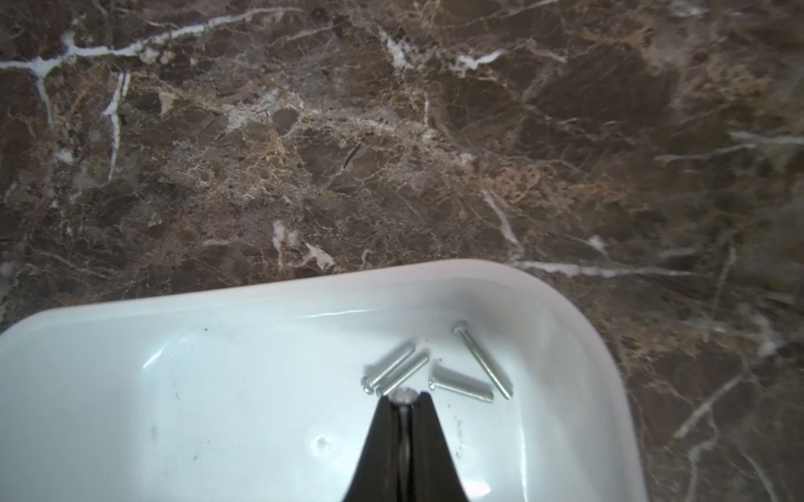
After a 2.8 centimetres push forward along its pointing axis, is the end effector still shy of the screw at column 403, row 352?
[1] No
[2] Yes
2

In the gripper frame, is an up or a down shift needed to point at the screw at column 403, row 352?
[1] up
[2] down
2

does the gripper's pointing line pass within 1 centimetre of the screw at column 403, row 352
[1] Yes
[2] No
2

